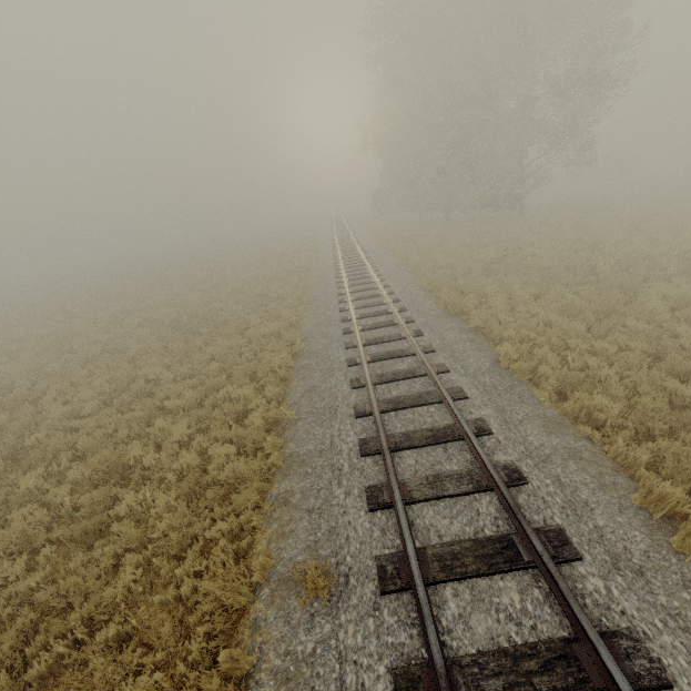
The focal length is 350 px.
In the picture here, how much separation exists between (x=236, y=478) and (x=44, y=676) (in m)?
3.49

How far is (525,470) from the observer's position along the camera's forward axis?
5681 mm

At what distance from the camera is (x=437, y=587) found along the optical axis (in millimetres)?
4317

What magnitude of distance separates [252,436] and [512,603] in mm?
5746

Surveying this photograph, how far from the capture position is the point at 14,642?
4.78 meters

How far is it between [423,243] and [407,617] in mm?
25357

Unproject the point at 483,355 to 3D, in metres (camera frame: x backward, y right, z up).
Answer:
(-9.65, 3.75, -0.27)

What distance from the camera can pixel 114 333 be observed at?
18.4 metres

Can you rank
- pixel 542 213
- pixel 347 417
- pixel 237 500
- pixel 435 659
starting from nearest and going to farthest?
pixel 435 659
pixel 237 500
pixel 347 417
pixel 542 213

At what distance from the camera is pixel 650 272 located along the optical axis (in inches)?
540

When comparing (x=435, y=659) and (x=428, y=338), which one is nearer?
(x=435, y=659)

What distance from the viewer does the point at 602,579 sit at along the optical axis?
13.4ft

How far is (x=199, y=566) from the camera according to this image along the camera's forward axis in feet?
17.6

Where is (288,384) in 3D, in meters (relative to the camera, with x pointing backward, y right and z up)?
(-10.50, -1.67, -1.14)

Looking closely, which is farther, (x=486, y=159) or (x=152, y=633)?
(x=486, y=159)

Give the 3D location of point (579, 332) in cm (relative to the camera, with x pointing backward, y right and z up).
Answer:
(-1021, 677, 39)

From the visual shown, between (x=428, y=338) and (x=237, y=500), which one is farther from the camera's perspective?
(x=428, y=338)

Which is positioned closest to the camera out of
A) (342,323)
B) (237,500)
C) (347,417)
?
(237,500)

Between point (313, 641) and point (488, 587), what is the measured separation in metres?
2.16

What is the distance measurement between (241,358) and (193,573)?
7.61 meters

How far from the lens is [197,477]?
7.20 m

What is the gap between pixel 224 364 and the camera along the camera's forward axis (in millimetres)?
13098
